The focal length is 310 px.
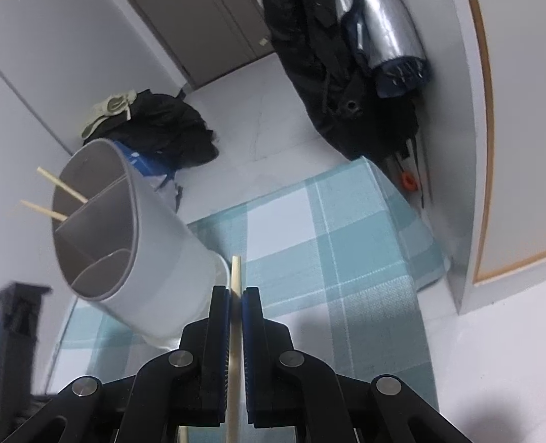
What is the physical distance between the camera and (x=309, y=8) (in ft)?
1.066

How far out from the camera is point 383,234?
0.838 feet

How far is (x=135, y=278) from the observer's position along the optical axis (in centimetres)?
20.2

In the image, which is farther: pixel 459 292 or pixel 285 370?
pixel 459 292

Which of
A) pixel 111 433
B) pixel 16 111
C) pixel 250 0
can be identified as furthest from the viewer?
pixel 250 0

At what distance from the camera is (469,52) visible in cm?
19.4

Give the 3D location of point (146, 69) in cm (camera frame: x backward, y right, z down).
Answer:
(-199.5, -91.9, -114.9)

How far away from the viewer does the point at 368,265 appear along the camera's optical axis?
0.799 ft

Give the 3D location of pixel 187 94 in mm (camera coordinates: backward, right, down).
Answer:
(-2445, -711, -1094)

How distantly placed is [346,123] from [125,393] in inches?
16.54

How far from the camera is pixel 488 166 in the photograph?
0.904 feet

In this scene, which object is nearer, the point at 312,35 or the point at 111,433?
the point at 111,433

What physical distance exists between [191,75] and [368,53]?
245.2 centimetres

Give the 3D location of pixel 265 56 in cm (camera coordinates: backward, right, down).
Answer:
(-225.3, -3.4, -131.9)

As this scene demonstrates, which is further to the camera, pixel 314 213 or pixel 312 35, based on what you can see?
pixel 312 35

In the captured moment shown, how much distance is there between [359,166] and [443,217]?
31.4 centimetres

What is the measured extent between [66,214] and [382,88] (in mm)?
373

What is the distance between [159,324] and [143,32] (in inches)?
100.14

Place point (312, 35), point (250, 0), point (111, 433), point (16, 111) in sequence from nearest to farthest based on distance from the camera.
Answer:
point (111, 433) → point (312, 35) → point (16, 111) → point (250, 0)

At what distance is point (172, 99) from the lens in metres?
1.262

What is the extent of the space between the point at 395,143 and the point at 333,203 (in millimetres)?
235

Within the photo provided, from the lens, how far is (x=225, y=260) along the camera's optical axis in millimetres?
324

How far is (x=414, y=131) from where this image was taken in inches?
17.32
